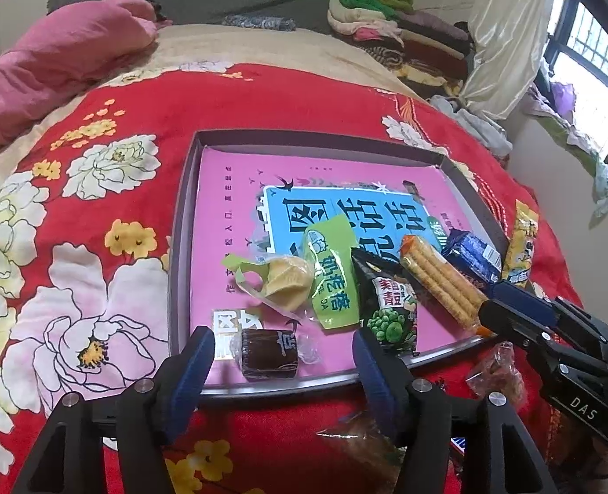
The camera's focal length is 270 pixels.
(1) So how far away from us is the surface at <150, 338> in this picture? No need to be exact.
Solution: The camera is 14 cm from the surface at <150, 338>.
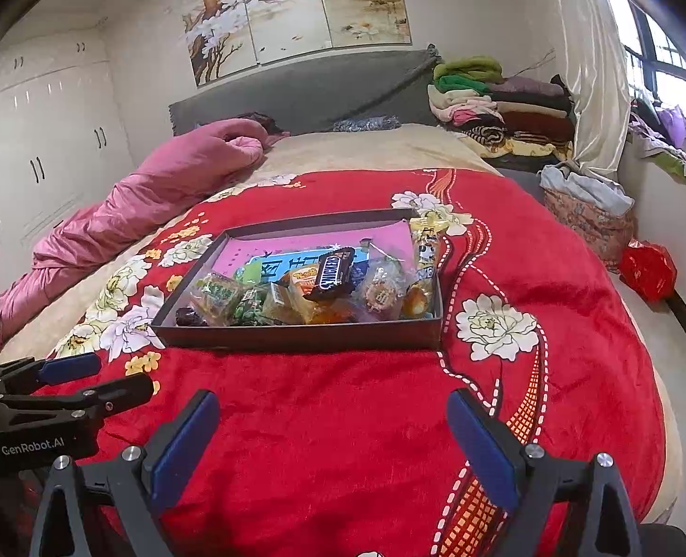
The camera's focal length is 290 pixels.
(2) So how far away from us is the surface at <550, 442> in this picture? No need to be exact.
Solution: The camera is 14 cm from the surface at <550, 442>.
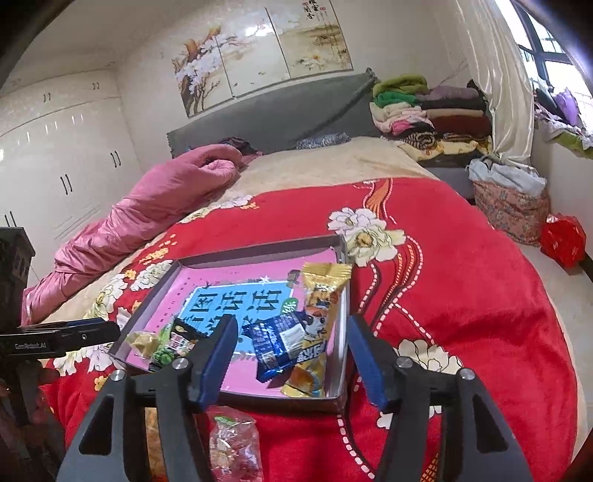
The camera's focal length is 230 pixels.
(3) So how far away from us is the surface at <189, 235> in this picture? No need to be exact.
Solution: The camera is 55 cm from the surface at <189, 235>.
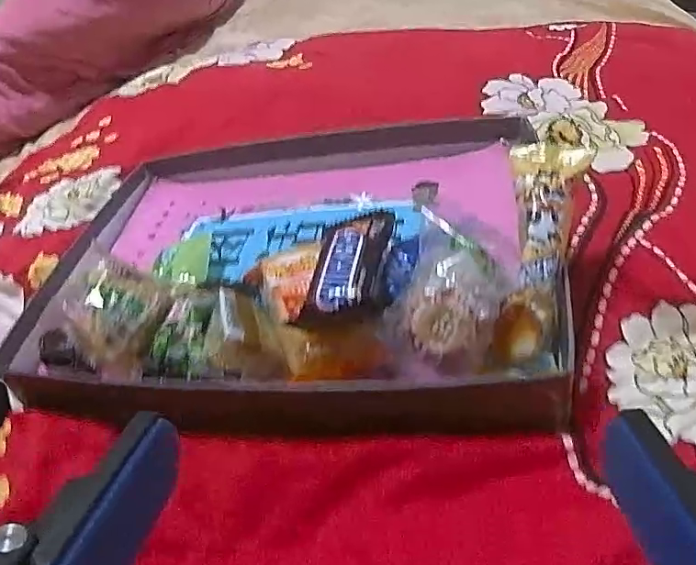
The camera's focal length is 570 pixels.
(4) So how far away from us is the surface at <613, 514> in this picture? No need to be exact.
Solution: The camera is 18 cm from the surface at <613, 514>.
